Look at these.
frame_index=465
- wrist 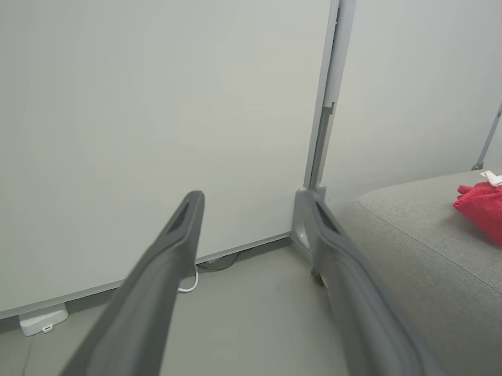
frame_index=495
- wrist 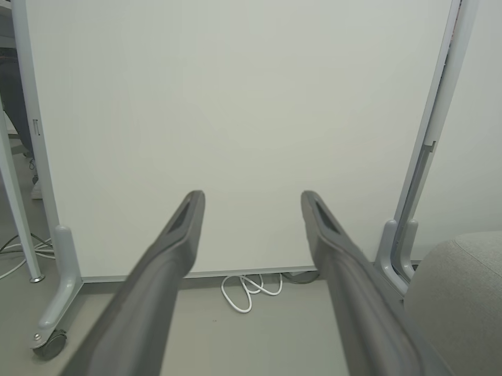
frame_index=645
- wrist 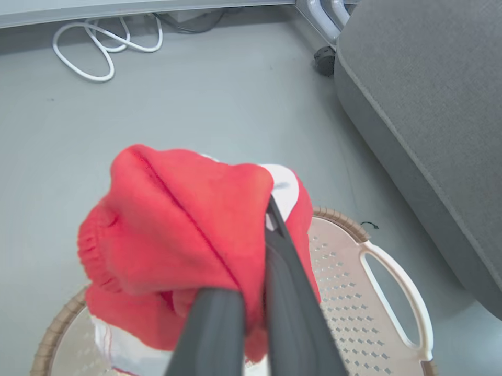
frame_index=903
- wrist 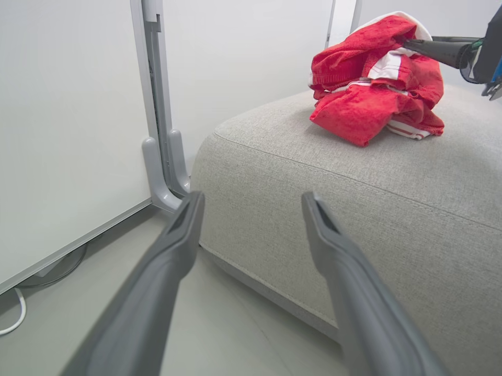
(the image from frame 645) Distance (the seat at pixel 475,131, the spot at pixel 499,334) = 15.3 inches
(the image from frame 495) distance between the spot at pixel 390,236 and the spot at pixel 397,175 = 8.4 inches
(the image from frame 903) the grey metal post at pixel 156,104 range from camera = 24.4 inches
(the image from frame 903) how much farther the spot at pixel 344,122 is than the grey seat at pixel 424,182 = 1.8 inches
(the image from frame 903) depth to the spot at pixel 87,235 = 22.4 inches
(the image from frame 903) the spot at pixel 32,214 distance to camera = 18.2 inches
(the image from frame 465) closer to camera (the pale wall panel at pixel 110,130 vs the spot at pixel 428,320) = The spot at pixel 428,320
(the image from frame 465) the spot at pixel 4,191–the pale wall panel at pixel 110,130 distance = 8.4 inches
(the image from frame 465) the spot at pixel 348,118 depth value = 30.0 inches
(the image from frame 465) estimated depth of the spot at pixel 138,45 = 18.1 inches
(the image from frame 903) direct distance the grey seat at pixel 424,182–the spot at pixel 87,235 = 25.0 inches
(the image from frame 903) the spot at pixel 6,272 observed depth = 17.8 inches
